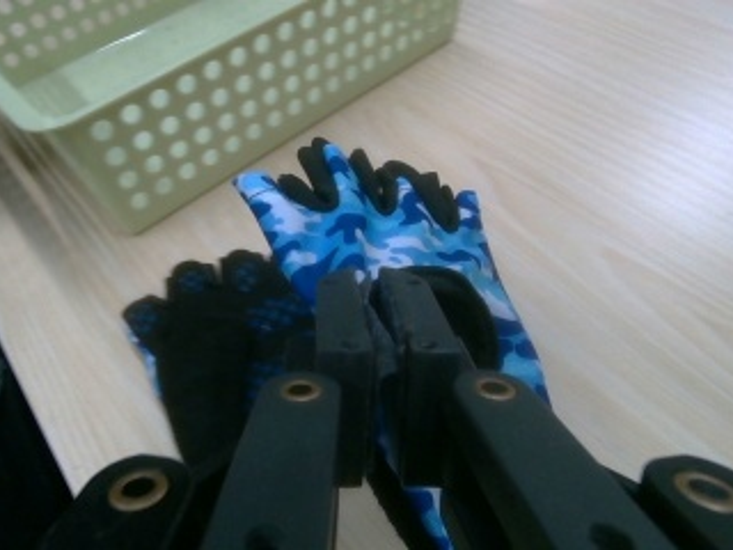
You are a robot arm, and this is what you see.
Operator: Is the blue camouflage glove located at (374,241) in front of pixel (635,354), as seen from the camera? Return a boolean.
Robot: true
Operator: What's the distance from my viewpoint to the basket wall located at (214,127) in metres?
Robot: 0.253
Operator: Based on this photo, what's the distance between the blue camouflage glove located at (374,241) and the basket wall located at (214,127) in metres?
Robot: 0.158
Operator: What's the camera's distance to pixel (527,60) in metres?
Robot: 0.347
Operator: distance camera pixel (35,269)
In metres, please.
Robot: 0.253
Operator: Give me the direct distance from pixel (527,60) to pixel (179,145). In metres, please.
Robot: 0.241
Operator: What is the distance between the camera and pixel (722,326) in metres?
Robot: 0.234
